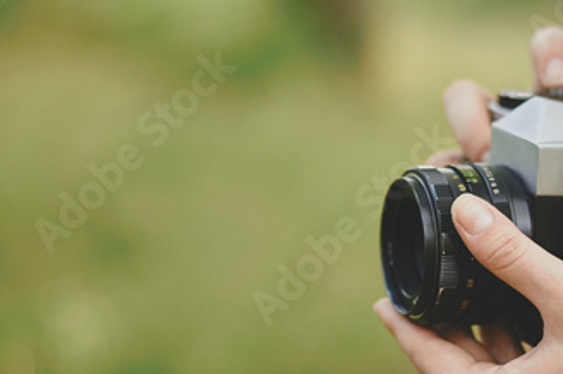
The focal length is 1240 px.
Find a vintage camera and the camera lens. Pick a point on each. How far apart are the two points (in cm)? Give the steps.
Vintage camera: pixel (550, 201), depth ≈ 48.2 cm
Camera lens: pixel (441, 251), depth ≈ 47.8 cm
Difference across the image ≈ 4.6 cm
Depth difference = 48.2 − 47.8 = 0.4 cm
Distance = √(difference across the image² + depth difference²) = √(4.6² + 0.4²) = 4.6 cm
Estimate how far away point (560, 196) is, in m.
0.480
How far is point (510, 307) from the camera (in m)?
0.503
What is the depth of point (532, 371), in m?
0.430
